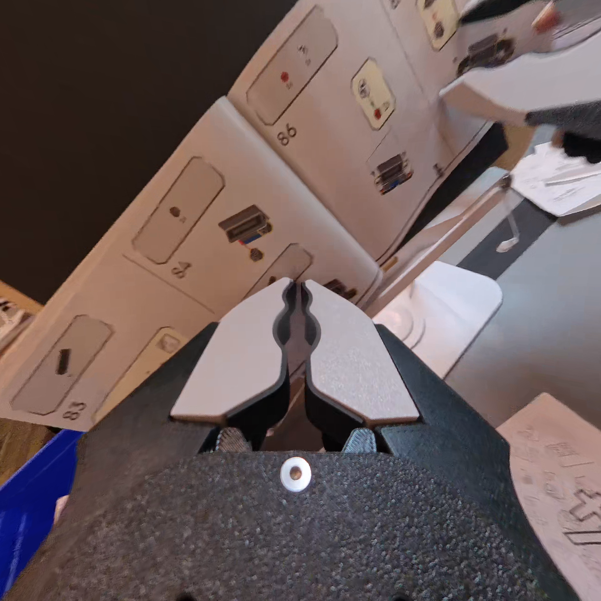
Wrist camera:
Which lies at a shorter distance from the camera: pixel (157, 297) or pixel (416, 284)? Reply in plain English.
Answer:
Pixel (157, 297) is closest.
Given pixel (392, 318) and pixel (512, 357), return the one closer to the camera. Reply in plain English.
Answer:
Should be pixel (512, 357).
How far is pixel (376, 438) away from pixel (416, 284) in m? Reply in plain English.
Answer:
~0.315 m
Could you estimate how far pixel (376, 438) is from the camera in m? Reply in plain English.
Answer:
About 0.060 m from the camera.
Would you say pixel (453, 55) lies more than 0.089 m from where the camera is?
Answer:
Yep.
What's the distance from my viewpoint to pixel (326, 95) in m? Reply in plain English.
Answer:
Maybe 0.126 m.
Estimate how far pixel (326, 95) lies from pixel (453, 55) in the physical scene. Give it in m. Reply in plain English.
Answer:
Somewhere around 0.088 m.
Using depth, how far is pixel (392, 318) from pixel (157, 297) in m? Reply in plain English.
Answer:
Best guess: 0.277 m.
